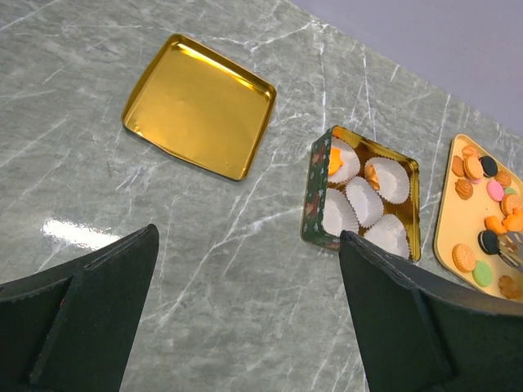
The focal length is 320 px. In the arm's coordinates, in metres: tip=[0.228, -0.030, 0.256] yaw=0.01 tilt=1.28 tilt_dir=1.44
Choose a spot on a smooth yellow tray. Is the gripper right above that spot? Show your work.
Smooth yellow tray: pixel (197, 105)
Spot straight below the gripper: (165, 284)
Error right in the image ≈ 0.014 m
Error up in the image ≈ 0.242 m
Image right, in the arm's axes = (cos(yaw), sin(yaw)) = (cos(0.01), sin(0.01)) = (1.000, 0.010)
Image up, in the arm's axes = (-sin(yaw), cos(yaw)) = (-0.010, 1.000)
Move = error right × image right + error up × image up = 0.014 × (1.000, 0.010) + 0.242 × (-0.010, 1.000) = (0.012, 0.242) m
Goal = tip + move = (0.228, -0.030) + (0.012, 0.242) = (0.240, 0.212) m
Length of the move = √(0.012² + 0.242²) = 0.242 m
Lined up (within 0.02 m)? 0.242 ≥ 0.02, so no
